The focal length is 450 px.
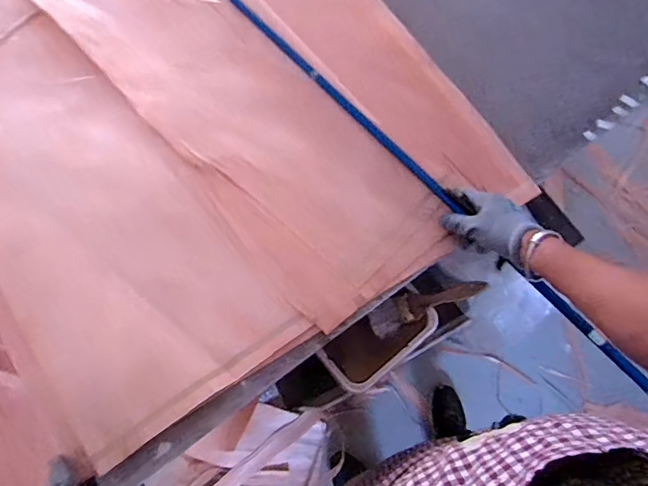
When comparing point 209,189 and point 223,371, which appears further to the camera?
point 209,189

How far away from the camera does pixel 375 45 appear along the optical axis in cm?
73.1

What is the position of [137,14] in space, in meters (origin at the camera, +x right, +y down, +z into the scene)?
(-0.298, -0.366, 0.728)

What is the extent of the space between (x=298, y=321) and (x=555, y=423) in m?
0.317

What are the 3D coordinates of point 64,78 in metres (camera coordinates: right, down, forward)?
(-0.395, -0.250, 0.692)

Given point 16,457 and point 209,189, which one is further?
point 16,457

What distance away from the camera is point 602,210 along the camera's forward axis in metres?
1.550

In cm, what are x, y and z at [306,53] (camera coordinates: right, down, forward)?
(-2.7, -28.9, 69.3)

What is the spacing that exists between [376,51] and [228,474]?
1.088m

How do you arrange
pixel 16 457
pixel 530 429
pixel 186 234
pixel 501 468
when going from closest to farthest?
1. pixel 501 468
2. pixel 530 429
3. pixel 186 234
4. pixel 16 457

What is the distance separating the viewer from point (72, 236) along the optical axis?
579 millimetres

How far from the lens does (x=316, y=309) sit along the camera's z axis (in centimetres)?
57.6

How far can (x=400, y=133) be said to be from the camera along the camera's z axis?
69.7 cm

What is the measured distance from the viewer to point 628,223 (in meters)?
1.537

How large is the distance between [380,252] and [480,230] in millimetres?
132

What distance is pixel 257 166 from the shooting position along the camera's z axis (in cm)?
63.5

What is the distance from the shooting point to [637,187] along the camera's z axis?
159.7 centimetres

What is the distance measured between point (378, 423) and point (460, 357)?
30.7 cm

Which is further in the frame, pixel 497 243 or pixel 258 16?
pixel 258 16

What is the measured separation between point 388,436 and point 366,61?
0.987m

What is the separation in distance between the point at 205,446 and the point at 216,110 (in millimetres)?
901

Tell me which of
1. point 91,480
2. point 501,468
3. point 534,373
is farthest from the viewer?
point 534,373

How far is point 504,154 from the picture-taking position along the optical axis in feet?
2.253
